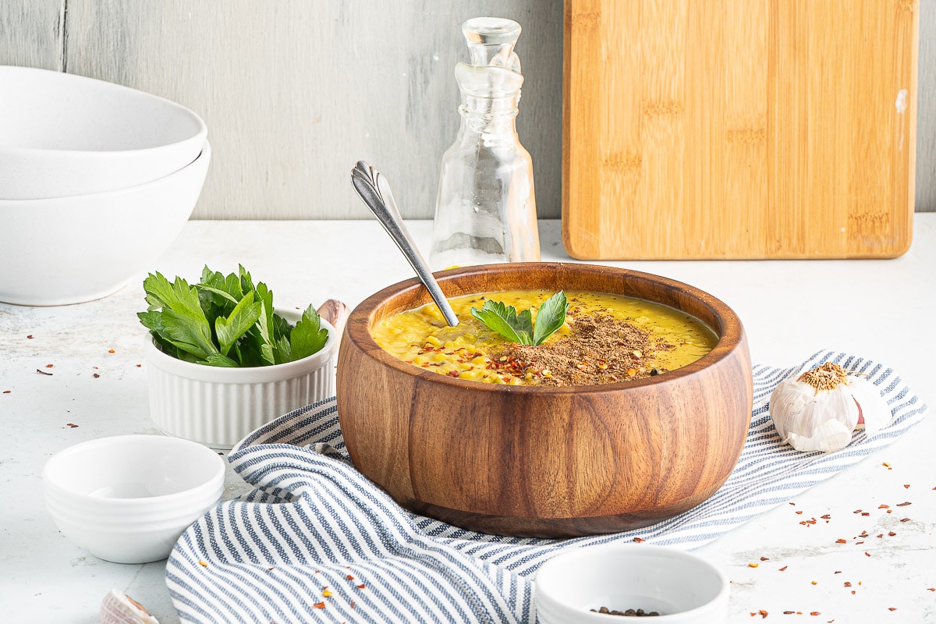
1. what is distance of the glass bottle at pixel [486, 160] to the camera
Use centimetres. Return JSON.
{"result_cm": 98.8}
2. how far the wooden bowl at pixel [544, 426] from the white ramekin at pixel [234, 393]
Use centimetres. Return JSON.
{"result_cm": 19.2}
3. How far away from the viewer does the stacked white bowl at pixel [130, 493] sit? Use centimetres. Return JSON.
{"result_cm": 79.2}
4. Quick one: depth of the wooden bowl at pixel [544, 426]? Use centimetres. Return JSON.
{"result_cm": 74.0}
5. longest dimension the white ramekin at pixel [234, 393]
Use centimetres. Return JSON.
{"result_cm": 9.5}
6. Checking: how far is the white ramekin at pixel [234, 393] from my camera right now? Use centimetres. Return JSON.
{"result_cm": 85.7}
